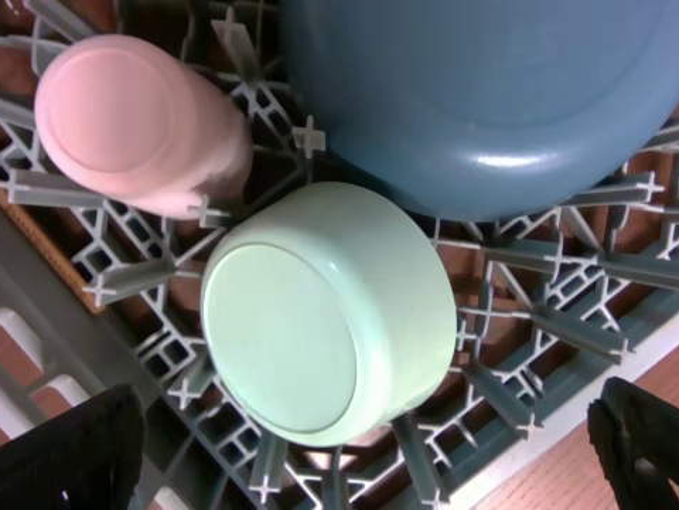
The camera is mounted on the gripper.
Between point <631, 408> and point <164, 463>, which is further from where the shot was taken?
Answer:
point <164, 463>
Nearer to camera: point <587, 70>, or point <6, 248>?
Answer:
point <587, 70>
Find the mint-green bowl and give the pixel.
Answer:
<330, 315>
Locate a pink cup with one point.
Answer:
<139, 126>
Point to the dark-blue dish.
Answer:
<507, 85>
